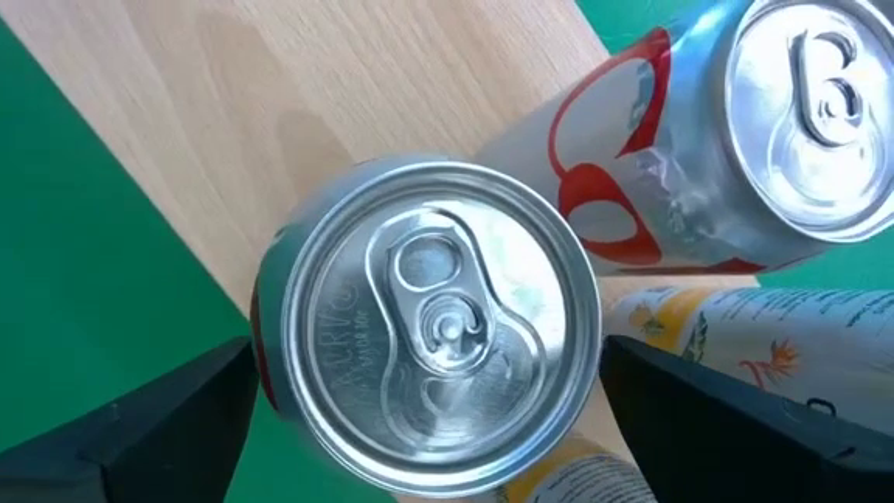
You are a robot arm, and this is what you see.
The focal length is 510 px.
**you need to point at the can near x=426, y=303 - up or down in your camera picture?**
up

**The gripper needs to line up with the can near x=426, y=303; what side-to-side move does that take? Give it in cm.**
0.5 left

